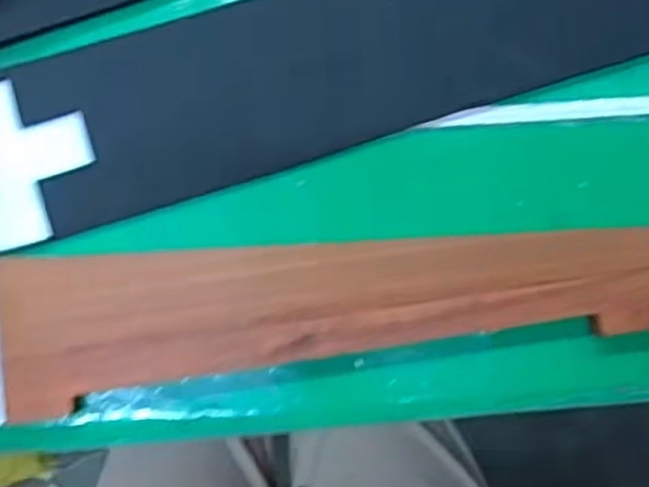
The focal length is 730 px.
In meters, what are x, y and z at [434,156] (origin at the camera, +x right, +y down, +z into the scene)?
(0.059, -0.048, 0.394)

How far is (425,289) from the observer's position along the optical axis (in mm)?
369

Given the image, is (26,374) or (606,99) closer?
(26,374)

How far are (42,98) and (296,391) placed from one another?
204 millimetres

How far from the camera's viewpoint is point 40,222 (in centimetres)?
36.9

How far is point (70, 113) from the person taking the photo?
37.9cm

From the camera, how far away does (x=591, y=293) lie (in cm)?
37.6

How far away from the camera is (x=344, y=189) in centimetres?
39.0

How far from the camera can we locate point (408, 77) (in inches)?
15.99

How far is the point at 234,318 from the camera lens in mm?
366

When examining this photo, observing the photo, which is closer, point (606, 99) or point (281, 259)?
point (281, 259)

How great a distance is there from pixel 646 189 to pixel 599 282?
6.7 centimetres

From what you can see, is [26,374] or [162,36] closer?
[26,374]

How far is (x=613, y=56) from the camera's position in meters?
0.409

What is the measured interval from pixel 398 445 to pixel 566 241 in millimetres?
228

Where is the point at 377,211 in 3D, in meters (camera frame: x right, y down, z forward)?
(0.028, -0.018, 0.393)

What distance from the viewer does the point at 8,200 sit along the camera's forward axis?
0.367 metres

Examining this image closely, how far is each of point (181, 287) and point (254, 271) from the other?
38 millimetres

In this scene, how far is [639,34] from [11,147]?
351 mm

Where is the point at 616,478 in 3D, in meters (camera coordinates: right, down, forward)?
(0.408, 0.325, 1.068)

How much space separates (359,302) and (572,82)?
175 millimetres
